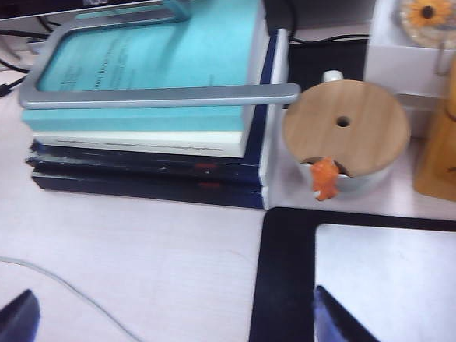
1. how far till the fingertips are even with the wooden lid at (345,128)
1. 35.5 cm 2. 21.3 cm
2.
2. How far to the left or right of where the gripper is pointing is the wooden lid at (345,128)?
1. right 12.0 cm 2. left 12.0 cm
1.
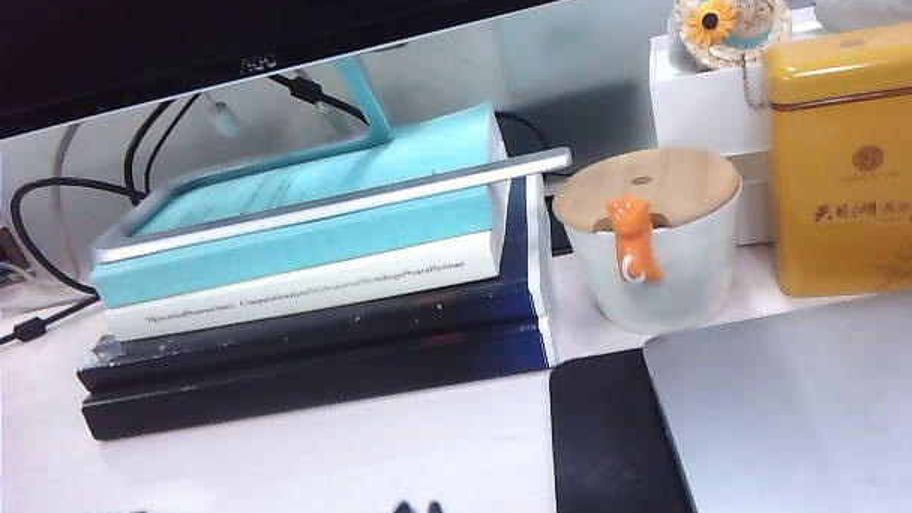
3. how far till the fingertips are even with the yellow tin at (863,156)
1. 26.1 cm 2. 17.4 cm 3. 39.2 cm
1.
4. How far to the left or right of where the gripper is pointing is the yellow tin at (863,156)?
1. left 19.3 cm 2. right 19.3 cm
2.
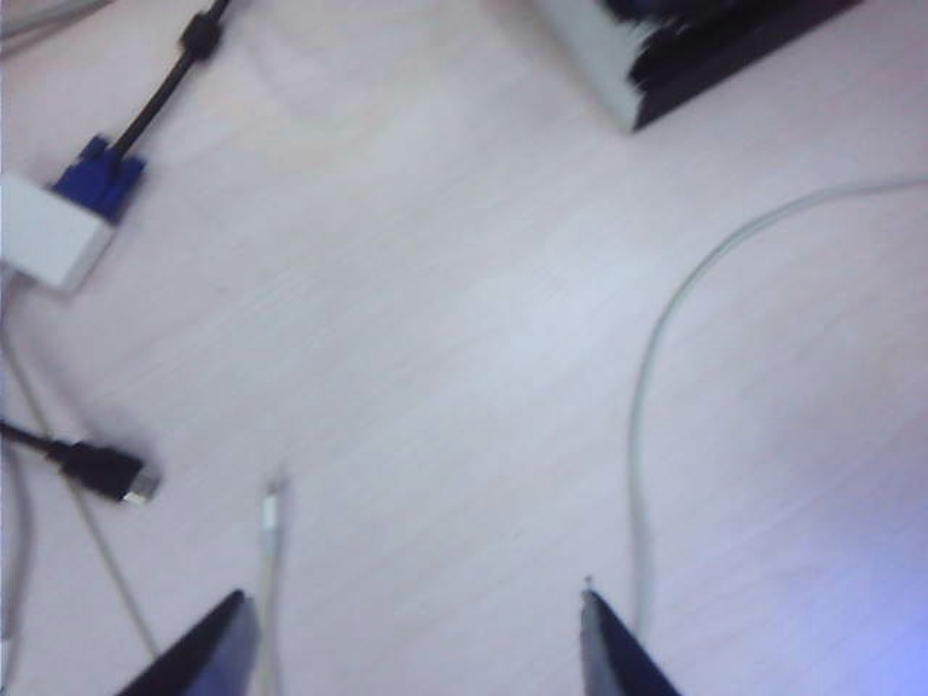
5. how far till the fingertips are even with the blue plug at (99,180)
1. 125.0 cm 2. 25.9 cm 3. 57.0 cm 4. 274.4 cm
2.
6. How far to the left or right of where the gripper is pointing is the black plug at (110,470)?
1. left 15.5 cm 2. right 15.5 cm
1.
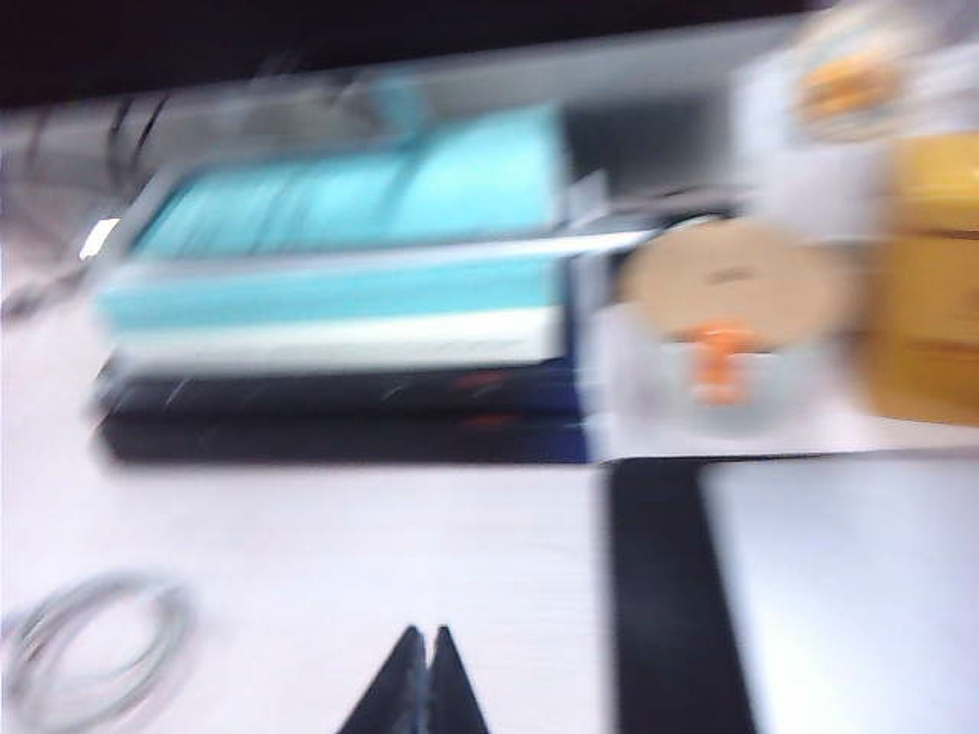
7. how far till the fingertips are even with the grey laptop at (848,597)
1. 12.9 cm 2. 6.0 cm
1.
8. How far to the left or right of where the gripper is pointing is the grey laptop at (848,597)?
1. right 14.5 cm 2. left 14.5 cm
1.
